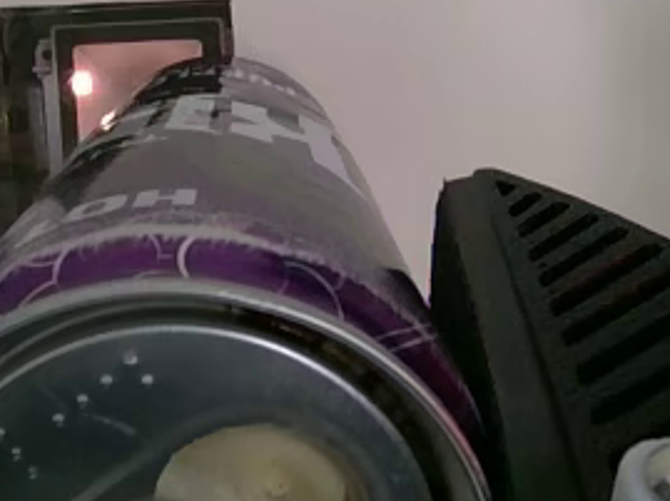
1. Depth order question: does the dark-framed square @ (128, 63) come after the purple can @ (173, 387) going away from the camera?
yep
2. Which is the more distant of the surface at (110, 362) and the surface at (419, 220)?
the surface at (419, 220)
3. Can you tell how far the surface at (88, 332) is from the camera?
0.083 meters
4. What's the range from the camera to the surface at (613, 267)?
0.104 meters
5. Need to know the nearer one: the surface at (282, 305) or the surface at (462, 123).
the surface at (282, 305)
6. Quick one: depth of the surface at (414, 215)?
0.234 meters
7. how far away is the purple can @ (173, 387) from the dark-framed square @ (128, 63)
0.151 meters
